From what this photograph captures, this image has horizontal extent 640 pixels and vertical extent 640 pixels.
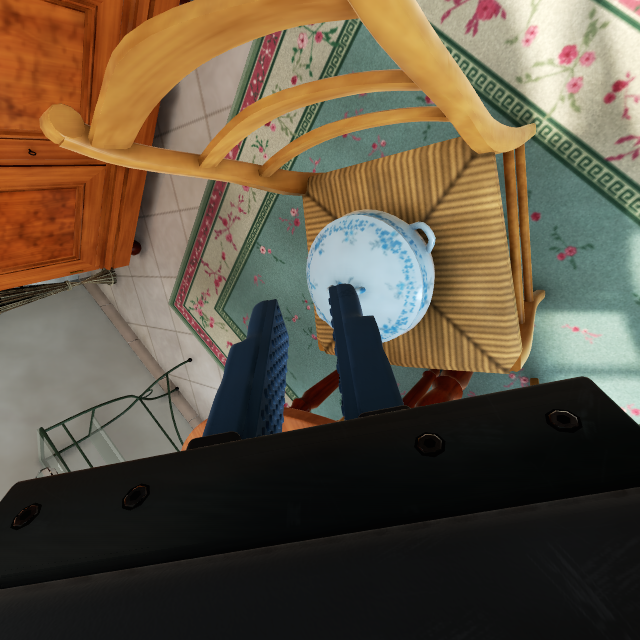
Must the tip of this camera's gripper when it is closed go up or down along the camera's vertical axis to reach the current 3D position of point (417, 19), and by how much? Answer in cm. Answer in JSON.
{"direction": "up", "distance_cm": 20.3}

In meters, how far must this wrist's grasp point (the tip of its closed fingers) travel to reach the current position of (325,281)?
0.431

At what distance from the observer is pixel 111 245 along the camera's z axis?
1.814 metres

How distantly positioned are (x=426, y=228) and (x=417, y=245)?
0.089 ft

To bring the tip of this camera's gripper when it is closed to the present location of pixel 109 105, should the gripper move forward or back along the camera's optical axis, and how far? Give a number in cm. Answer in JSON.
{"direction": "forward", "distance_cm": 21.7}

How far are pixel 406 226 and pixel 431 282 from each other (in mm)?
92

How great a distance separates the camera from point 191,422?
2265 mm

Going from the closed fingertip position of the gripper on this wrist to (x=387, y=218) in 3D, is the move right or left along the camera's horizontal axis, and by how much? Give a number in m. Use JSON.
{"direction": "right", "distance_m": 0.107}

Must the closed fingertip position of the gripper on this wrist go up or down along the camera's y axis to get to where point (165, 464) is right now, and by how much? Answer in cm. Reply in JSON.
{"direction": "down", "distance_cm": 3.0}

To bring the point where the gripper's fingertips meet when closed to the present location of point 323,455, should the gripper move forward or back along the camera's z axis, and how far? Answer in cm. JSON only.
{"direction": "back", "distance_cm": 9.2}

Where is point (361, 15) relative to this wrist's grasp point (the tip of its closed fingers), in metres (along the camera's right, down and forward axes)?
(0.031, -0.188, 0.072)

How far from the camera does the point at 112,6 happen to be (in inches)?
42.93

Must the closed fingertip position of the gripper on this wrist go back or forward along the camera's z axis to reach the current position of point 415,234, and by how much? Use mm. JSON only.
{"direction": "forward", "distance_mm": 383}

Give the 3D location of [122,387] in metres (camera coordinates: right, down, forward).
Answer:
(-1.212, 0.414, 2.201)

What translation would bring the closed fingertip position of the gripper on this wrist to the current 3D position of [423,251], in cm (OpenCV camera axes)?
(15.8, -9.8, 37.9)

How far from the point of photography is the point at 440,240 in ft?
1.972

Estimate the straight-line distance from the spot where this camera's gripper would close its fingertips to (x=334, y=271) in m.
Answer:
0.416

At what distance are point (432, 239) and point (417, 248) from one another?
0.95 inches

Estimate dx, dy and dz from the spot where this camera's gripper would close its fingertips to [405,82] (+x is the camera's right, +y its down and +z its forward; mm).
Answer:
(85, -220, 184)

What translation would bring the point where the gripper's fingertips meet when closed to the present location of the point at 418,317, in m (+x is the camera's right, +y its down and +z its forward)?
(0.160, -0.001, 0.413)
